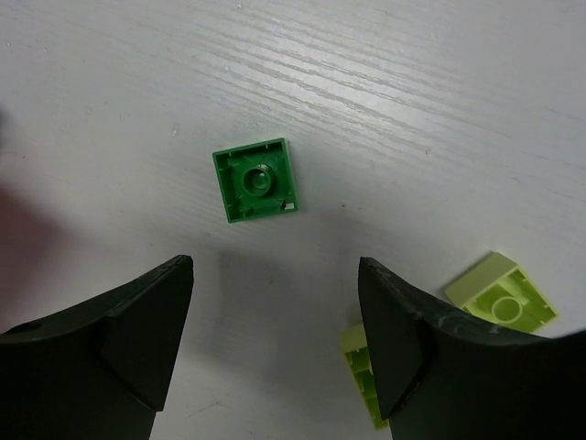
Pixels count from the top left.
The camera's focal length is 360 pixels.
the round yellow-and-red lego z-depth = No round yellow-and-red lego in this image
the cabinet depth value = No cabinet in view
